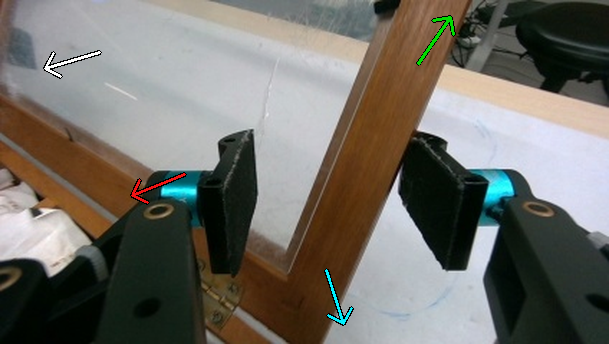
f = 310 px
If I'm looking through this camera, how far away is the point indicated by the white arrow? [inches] 7.1 in.
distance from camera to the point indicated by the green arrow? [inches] 3.3 in.
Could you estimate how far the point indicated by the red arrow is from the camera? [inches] 5.3 in.
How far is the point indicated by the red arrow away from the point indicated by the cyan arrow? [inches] 4.5 in.
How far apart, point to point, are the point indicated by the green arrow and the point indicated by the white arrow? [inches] 8.4 in.
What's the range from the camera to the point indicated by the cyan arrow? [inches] 5.9 in.
